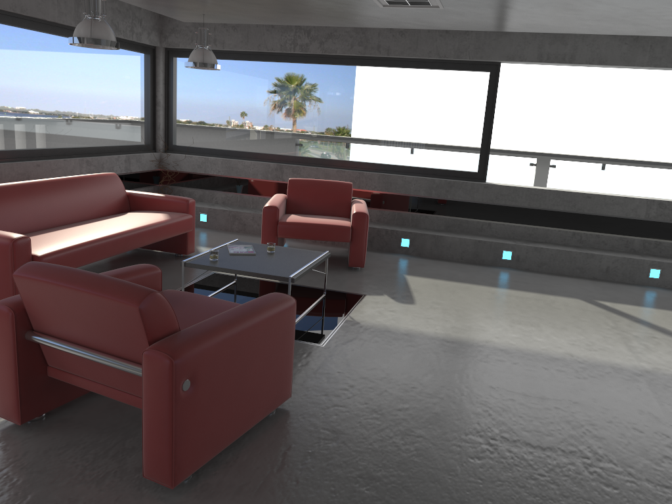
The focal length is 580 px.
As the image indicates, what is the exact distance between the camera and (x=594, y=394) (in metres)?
3.84

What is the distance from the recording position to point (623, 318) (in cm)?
548

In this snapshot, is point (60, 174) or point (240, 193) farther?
point (240, 193)

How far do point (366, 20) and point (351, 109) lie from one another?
1.99 meters

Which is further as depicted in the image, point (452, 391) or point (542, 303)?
point (542, 303)

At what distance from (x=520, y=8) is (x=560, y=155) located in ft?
15.8

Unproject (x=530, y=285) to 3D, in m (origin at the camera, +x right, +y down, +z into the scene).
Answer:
(2.14, 0.37, 6.40)

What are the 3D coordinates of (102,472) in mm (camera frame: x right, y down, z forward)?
(-1072, 1009, 2668)

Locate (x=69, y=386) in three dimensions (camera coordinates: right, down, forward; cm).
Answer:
(-145, 73, 316)

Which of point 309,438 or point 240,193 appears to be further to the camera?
point 240,193

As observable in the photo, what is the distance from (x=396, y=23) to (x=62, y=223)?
12.8ft

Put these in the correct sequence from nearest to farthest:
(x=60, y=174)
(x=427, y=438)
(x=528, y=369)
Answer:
(x=427, y=438) → (x=528, y=369) → (x=60, y=174)

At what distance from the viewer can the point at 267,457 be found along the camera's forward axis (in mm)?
2869

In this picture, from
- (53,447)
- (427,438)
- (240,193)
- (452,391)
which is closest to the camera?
(53,447)

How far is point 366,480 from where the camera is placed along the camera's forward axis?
108 inches

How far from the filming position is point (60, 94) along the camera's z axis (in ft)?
22.2

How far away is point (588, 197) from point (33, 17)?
6608 millimetres

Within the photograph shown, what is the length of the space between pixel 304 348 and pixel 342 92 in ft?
15.2

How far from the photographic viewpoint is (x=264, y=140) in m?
8.33

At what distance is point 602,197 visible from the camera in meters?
7.08

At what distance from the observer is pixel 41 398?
3010mm

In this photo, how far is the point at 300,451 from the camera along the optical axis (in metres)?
2.94

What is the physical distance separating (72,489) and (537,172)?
336 inches
